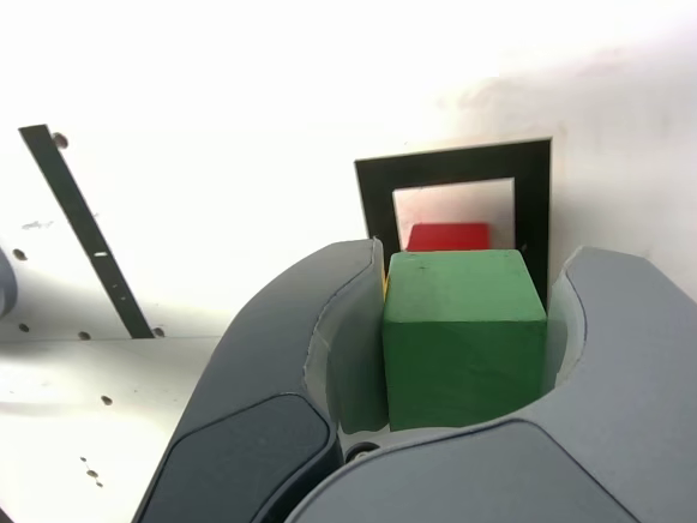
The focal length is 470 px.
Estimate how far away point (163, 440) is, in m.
0.397
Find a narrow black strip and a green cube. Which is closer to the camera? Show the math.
Narrow black strip: at (52, 164), depth: about 27.2 cm
Green cube: at (451, 353), depth: about 10.9 cm
Comparison: 10.9 < 27.2
Answer: green cube
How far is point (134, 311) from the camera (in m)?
0.323
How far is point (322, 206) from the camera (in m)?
0.259
